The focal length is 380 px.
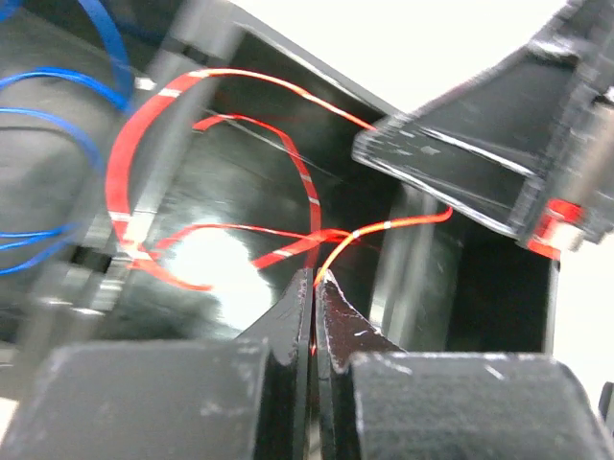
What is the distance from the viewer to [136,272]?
0.196 meters

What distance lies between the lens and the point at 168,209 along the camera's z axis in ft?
0.684

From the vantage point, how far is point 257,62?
0.178 m

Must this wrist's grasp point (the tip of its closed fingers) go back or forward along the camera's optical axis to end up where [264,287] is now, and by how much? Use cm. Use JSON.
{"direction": "forward", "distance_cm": 7.7}

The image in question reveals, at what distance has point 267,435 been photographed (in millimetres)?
39

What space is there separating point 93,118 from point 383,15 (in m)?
0.244

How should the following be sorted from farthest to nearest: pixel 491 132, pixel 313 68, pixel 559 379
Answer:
1. pixel 313 68
2. pixel 491 132
3. pixel 559 379

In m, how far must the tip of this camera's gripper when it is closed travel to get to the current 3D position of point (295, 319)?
0.057

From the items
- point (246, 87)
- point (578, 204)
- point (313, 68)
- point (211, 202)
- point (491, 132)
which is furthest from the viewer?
point (211, 202)

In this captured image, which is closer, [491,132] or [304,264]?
[491,132]

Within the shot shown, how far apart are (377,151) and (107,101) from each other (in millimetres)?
150

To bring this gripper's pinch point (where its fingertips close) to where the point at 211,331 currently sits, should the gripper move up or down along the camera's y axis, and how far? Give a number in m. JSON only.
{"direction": "down", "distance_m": 0.037}

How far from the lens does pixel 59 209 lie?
0.186 meters

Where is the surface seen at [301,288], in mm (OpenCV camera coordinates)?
(-3, 18, 119)

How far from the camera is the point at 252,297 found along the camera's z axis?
0.728 feet

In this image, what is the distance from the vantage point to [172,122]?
141 millimetres

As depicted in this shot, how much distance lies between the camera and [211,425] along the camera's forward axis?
0.030m

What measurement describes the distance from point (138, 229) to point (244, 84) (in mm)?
103

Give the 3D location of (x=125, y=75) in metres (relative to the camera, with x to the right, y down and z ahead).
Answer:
(-0.106, -0.088, 0.210)

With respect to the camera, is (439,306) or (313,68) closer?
(313,68)

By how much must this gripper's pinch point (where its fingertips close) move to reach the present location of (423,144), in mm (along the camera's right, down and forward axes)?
(47, -56, 10)

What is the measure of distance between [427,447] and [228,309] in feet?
0.645

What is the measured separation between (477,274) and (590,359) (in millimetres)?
190

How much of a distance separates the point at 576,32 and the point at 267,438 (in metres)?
0.139

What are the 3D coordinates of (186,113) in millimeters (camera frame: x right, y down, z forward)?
(-48, -45, 144)

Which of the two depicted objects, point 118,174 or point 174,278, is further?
point 174,278

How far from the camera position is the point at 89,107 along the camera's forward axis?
0.200 metres
